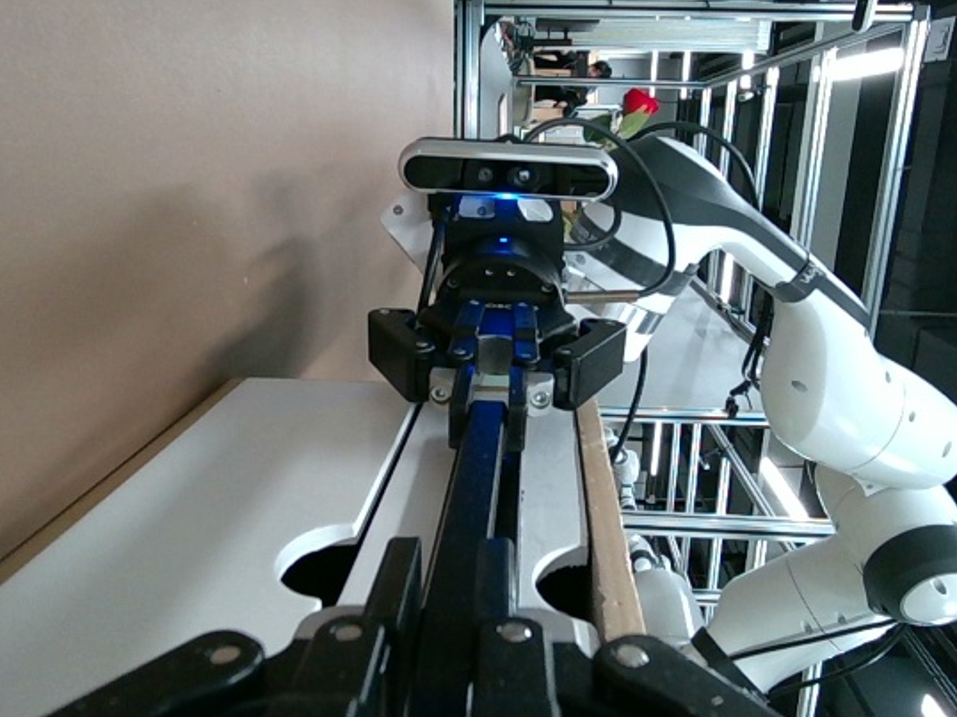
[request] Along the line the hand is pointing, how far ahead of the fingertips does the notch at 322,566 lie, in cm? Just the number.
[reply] 6.9
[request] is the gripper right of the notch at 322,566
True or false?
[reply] true
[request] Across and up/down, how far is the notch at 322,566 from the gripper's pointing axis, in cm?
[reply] left: 4.7 and down: 2.9
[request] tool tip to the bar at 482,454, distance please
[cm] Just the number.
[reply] 5.8
